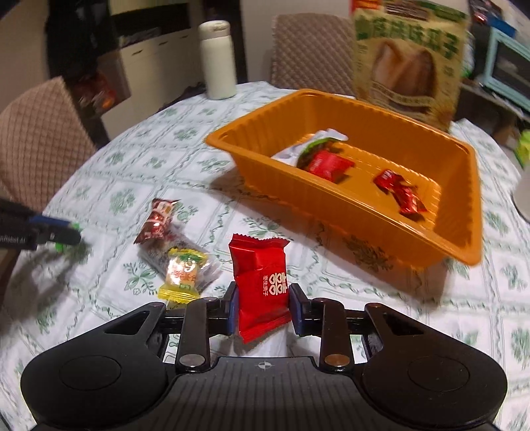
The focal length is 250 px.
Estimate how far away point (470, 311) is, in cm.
16.3
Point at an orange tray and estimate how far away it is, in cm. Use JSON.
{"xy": [431, 159], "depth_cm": 27.0}
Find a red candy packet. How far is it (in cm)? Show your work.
Pixel: (326, 165)
Edge pixels: (312, 158), (344, 172)
Apparent size = √((344 - 312)² + (172 - 158)²) = 35 px
Physical size ≈ 3.9 cm
Depth = focal length × physical size / apparent size = 250 × 3.9 / 35 = 27.9 cm
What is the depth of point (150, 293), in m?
0.203
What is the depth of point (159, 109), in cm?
222.5
